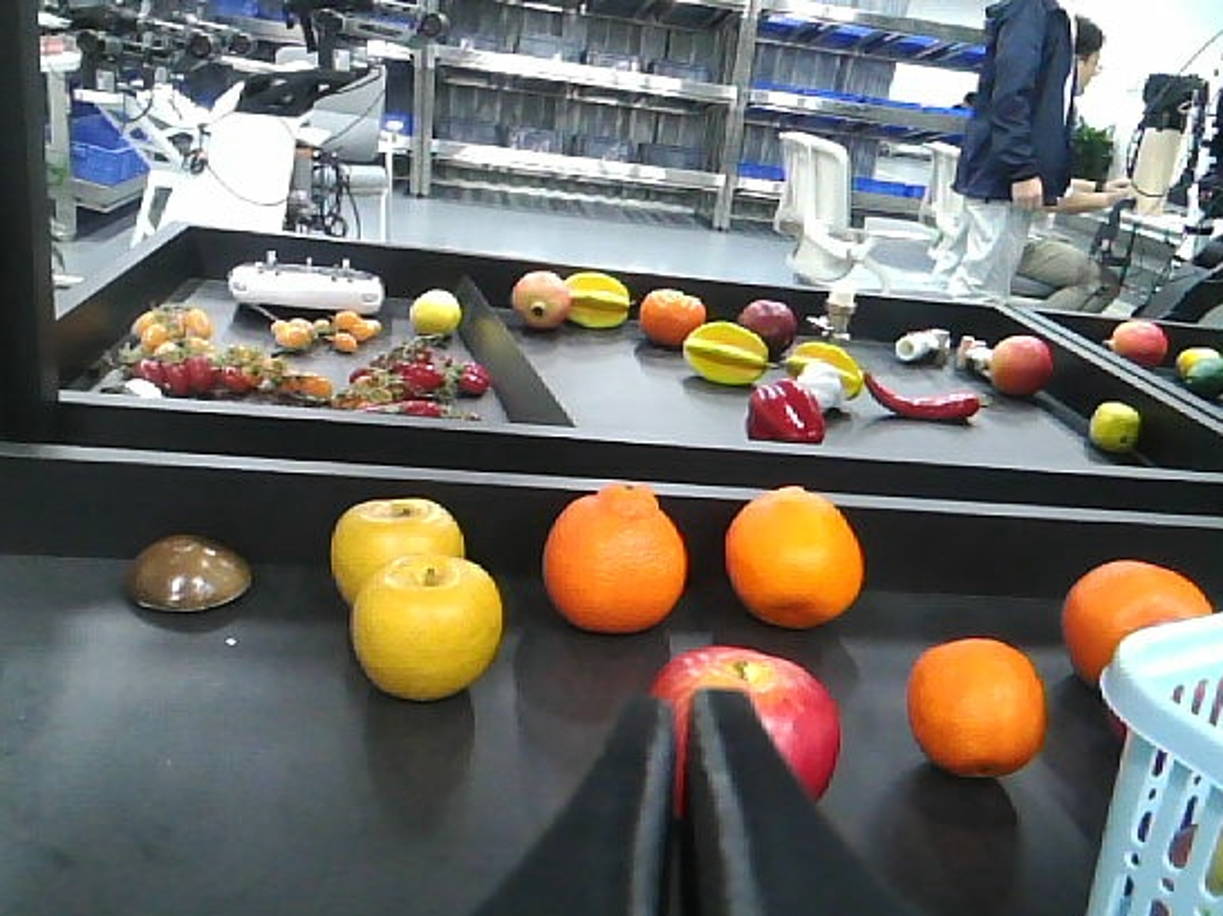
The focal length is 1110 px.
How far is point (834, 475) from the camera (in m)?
0.923
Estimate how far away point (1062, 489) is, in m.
0.973
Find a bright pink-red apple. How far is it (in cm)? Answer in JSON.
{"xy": [1139, 341], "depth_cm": 162.4}
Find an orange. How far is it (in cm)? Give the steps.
Location: (794, 554)
Edges: (761, 496), (824, 620)
Apparent size = sqrt((824 - 761)^2 + (620 - 496)^2) = 139 px
True size: about 9.4 cm
Depth = focal length * true size / apparent size = 1110 * 9.4 / 139 = 75.1 cm
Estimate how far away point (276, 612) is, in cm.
69.6
